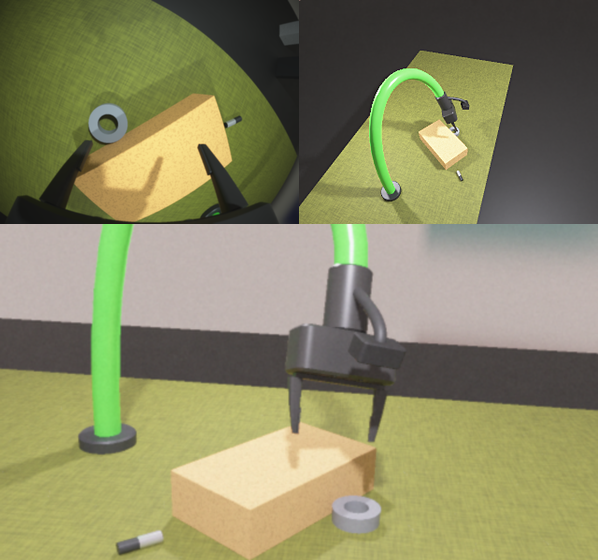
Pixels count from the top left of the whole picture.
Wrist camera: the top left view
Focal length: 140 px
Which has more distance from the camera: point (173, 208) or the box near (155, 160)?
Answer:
Point (173, 208)
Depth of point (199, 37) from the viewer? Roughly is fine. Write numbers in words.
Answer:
Twenty-two centimetres
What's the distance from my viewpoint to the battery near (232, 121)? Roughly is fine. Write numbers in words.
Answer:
Twenty-six centimetres
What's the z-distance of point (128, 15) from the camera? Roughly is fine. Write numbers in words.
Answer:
Nineteen centimetres
